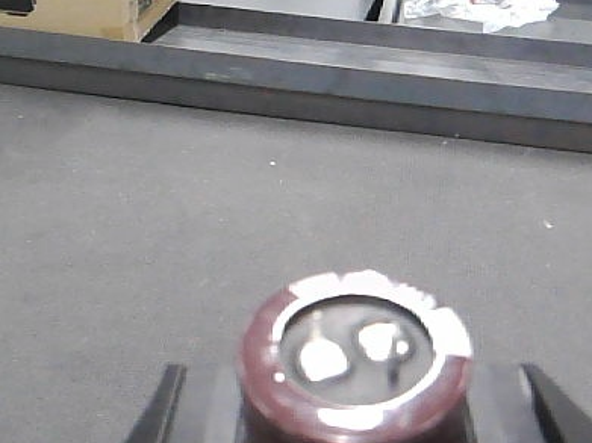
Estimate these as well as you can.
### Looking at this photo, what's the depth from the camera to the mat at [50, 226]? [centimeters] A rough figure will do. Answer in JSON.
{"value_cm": 73}

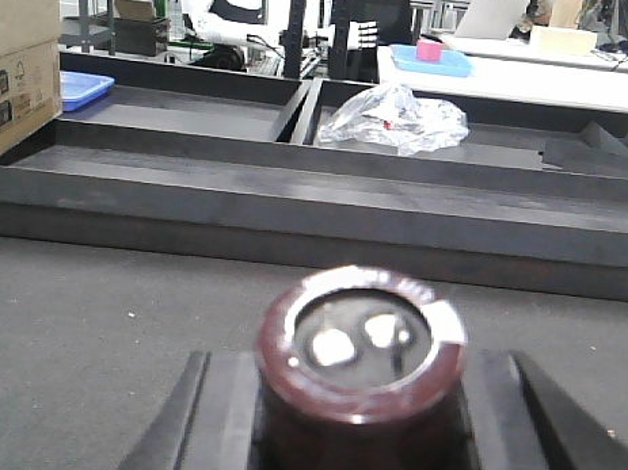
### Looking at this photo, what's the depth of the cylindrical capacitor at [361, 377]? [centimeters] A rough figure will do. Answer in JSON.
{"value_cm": 10}

